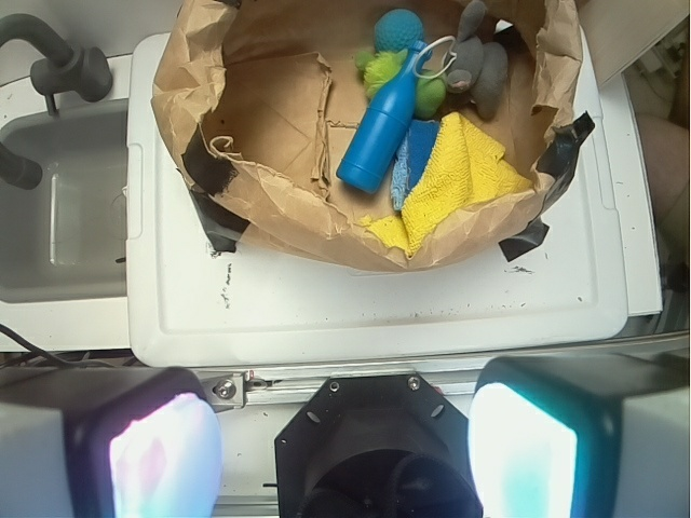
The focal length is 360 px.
Q1. How far into the scene is the spot at pixel column 541, row 314, counting from the camera? Use metres. No need to be exact. Format: JSON
A1. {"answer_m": 0.28}

Q2. What's the camera depth reading for the white worktop @ column 432, row 313? Use metres. No need to be exact. Format: JSON
A2. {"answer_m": 0.28}

Q3. Which would the camera see as farther away: the spot at pixel column 293, row 83 or the spot at pixel column 550, row 69? Format: JSON
A3. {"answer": "spot at pixel column 293, row 83"}

Q4. Say whether the spot at pixel column 248, row 435 is located less than 0.51 meters from the camera that shot this. Format: JSON
A4. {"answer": true}

Q5. How far would I have to move to get from the white worktop @ column 432, row 313 to the spot at pixel column 541, row 314 in a straight line? Use metres. No need to be exact. Format: JSON
A5. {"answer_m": 0.09}

